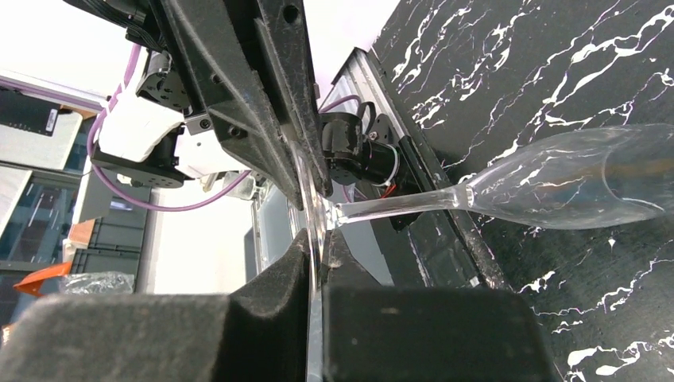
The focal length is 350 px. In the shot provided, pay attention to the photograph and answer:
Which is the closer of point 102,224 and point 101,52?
point 101,52

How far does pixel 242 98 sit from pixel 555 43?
1.150 ft

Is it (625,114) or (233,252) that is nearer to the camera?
(625,114)

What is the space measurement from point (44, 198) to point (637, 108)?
10.365 ft

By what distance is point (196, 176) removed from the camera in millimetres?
497

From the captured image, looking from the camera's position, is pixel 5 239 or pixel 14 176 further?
pixel 14 176

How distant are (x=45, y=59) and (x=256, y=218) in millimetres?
597

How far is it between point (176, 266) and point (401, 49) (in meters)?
2.096

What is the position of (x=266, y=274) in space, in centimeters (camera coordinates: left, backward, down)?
(1.9, -9.2, 2.1)

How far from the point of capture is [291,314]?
64mm

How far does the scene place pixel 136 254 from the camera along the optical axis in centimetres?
210.7

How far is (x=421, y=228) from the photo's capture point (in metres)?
0.457

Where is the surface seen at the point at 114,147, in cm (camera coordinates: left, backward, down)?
(27.2, -41.5, -5.7)

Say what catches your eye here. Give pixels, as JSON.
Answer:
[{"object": "wine glass", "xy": [572, 187]}]

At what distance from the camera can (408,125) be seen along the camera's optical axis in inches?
20.40

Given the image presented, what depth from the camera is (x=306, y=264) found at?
0.103 metres

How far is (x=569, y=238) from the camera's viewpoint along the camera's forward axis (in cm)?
30.4

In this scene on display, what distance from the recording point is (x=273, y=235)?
2.909 feet
